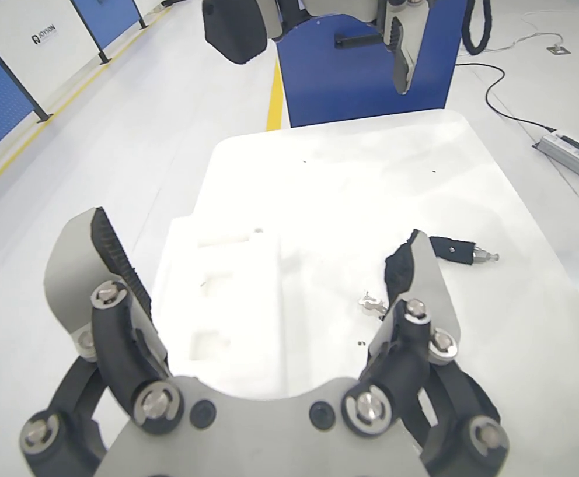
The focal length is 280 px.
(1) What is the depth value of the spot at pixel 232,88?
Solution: 224.0 cm.
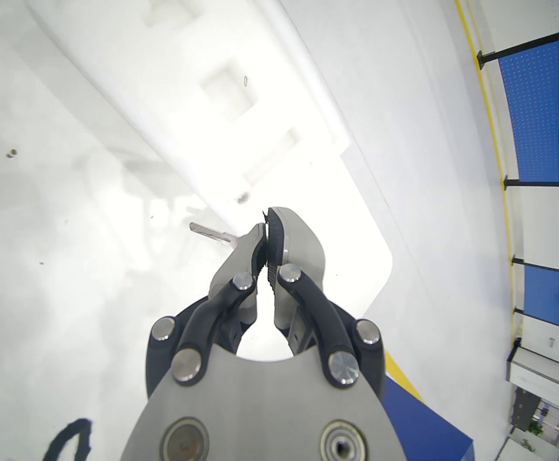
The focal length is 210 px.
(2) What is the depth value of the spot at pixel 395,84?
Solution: 121.0 cm.
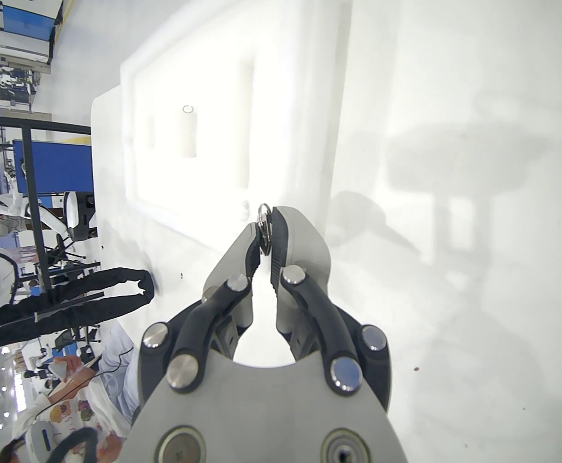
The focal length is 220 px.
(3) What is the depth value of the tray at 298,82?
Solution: 13.3 cm.
